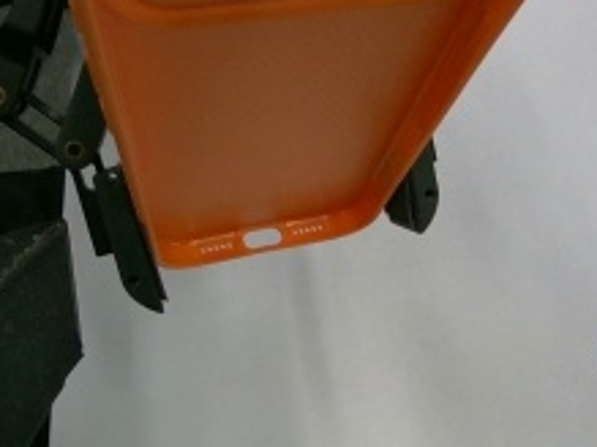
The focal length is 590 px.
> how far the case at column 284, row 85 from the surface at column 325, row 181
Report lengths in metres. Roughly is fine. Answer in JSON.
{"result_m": 0.05}
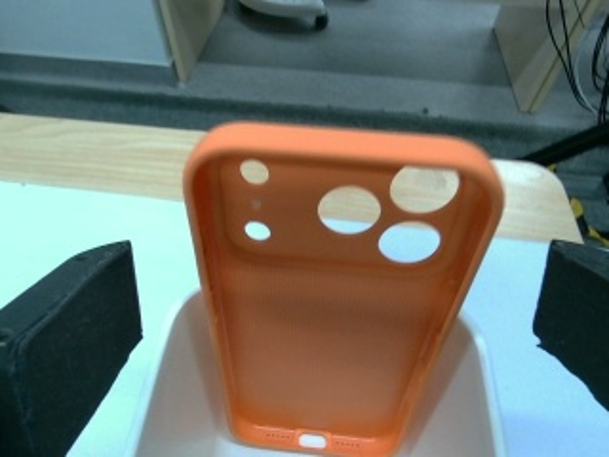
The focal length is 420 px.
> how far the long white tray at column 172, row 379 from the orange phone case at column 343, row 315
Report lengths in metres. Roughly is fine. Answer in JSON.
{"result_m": 0.06}
